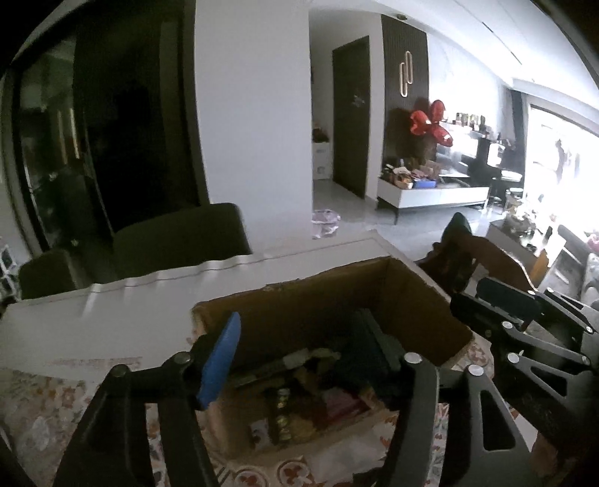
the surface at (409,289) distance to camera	0.8 feet
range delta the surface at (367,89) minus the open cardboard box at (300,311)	5.9 feet
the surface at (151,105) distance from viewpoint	3.0 feet
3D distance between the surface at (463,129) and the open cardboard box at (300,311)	11.1 feet
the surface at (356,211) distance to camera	8.3 feet
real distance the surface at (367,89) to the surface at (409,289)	9.0 feet
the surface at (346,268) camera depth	0.8 feet
